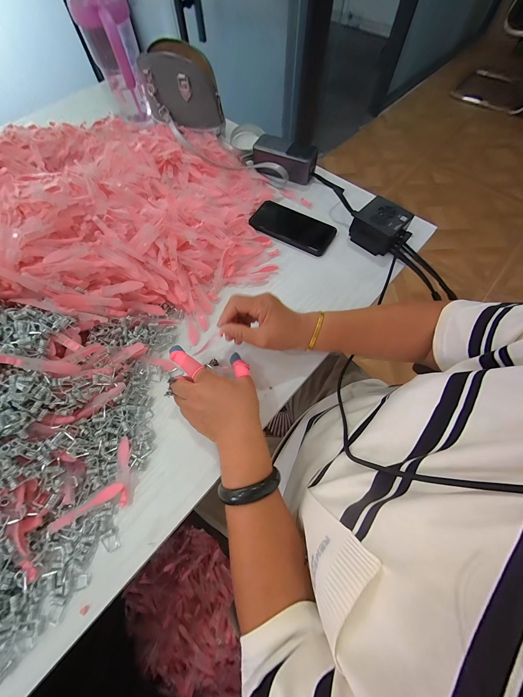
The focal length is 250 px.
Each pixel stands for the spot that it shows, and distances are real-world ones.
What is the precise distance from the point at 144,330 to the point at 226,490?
0.849 feet

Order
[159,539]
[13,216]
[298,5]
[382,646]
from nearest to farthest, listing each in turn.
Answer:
1. [382,646]
2. [159,539]
3. [13,216]
4. [298,5]

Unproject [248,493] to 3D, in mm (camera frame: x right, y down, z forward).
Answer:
(-14, 154, 264)

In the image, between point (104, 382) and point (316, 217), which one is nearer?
point (104, 382)

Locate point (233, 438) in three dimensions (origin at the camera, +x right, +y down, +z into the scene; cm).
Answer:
(-3.1, 10.0, 27.7)

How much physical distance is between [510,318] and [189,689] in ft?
3.730

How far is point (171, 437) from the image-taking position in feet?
1.095

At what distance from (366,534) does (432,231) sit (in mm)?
542

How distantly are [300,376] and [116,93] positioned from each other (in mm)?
803

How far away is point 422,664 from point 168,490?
270 mm

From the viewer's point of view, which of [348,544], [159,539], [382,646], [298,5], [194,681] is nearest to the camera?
[382,646]

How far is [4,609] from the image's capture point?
0.255 m

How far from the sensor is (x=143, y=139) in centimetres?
53.9

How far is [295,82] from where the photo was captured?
1101mm

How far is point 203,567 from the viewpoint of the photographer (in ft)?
2.434

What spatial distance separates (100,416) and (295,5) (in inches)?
57.60

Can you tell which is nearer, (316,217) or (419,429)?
(419,429)

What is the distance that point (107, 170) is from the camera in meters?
0.494

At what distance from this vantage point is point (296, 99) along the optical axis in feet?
3.852

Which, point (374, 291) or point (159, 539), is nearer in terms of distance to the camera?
point (159, 539)

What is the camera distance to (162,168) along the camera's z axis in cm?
53.4

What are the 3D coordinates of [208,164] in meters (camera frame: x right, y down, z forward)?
(-0.110, -0.380, 0.515)

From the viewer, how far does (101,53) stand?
546 mm
